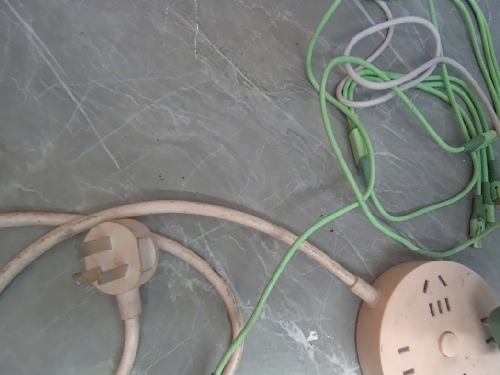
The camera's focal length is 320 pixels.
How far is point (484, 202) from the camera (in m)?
0.26
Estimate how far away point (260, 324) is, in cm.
20.4
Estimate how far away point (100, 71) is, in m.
0.20
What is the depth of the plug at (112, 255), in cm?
16.0
